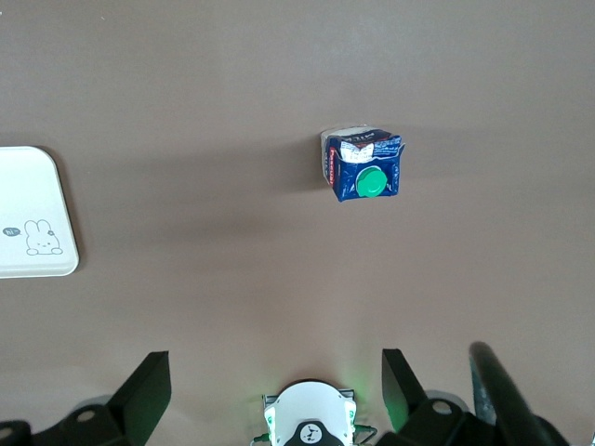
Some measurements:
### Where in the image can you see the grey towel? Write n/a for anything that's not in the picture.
n/a

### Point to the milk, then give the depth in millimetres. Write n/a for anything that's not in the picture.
x=364, y=167, 378 mm

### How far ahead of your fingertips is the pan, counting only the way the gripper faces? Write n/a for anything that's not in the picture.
n/a

